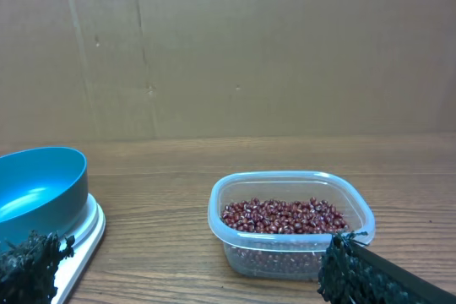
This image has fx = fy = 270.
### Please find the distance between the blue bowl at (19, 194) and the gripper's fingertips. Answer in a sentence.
From the end effector fingertips to the blue bowl at (19, 194) it is 0.379 m.

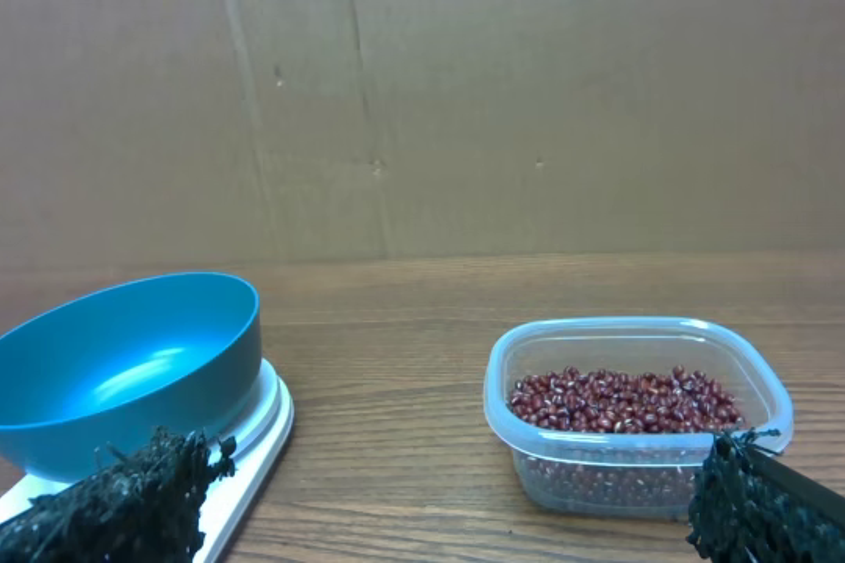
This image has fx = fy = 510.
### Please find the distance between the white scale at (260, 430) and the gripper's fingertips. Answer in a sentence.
From the end effector fingertips to the white scale at (260, 430) it is 0.275 m.

